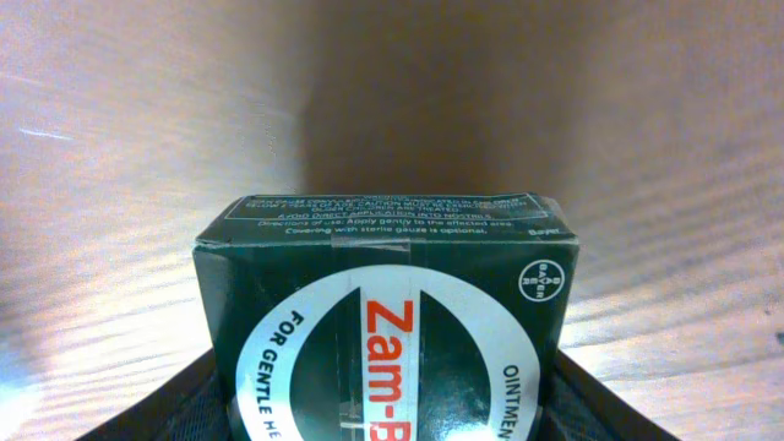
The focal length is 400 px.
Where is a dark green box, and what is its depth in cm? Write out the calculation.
Position in the image: (385, 298)
Opposite edges: (208, 319), (563, 316)
Span in the image = sqrt((563 - 208)^2 + (319 - 316)^2) = 355 px
Real span: about 6.0 cm
Distance = focal length * real span / span in the image = 400 * 6.0 / 355 = 6.8 cm
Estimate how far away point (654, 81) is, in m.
0.087
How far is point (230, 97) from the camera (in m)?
0.099
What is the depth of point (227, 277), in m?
0.064
